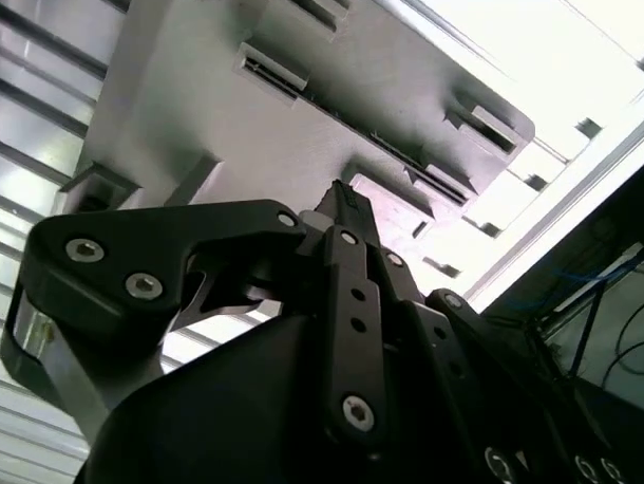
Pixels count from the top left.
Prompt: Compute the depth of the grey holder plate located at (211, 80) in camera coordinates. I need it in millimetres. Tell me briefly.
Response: Roughly 221 millimeters from the viewpoint.

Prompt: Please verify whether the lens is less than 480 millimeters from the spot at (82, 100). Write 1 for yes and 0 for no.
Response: 1

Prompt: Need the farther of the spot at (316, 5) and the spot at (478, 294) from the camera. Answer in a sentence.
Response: The spot at (478, 294) is further.

